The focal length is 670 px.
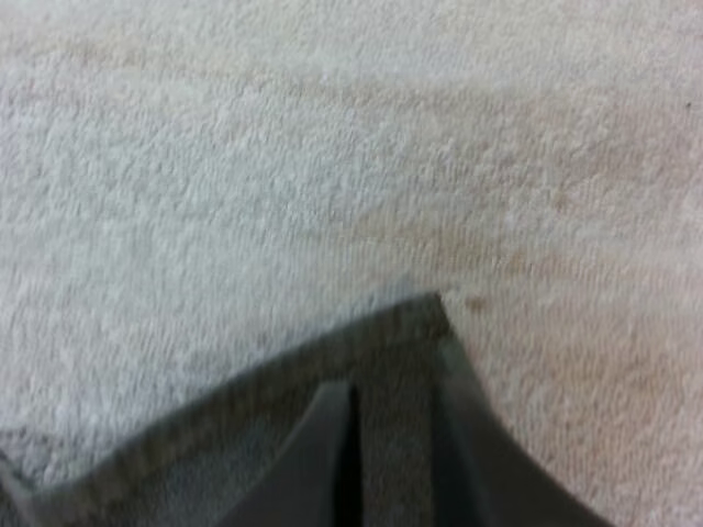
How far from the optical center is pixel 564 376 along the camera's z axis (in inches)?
8.76

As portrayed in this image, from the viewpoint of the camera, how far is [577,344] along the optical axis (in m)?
0.23

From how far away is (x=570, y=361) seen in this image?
0.734ft

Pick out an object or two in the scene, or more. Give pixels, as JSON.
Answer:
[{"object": "spread towel", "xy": [383, 363]}]
